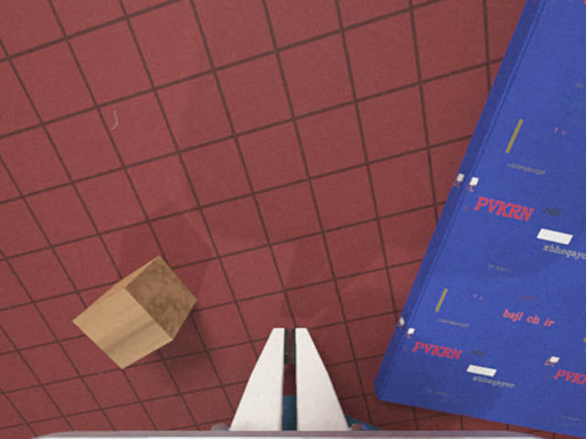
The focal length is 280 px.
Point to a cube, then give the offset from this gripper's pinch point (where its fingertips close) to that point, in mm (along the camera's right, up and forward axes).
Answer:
[138,313], offset (-57, 18, -26)

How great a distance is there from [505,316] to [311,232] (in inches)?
3.66

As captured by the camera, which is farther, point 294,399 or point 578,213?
point 294,399

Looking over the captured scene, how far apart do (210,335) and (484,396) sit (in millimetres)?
139

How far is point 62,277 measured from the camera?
0.441 feet

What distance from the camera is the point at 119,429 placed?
0.541 ft

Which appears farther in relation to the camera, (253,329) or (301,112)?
(253,329)

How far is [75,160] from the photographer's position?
4.60 inches

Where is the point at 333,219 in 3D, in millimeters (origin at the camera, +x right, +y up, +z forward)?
(18, 0, 122)

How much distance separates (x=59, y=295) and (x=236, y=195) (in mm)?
102

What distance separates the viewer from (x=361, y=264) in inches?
5.07

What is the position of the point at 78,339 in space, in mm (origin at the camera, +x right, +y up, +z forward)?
(-110, -62, 145)

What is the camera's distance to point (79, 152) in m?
0.12

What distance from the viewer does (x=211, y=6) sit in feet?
0.33

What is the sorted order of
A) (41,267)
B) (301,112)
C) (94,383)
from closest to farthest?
(301,112)
(41,267)
(94,383)

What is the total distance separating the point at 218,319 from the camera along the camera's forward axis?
0.14 m

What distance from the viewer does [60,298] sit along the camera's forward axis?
0.453 feet
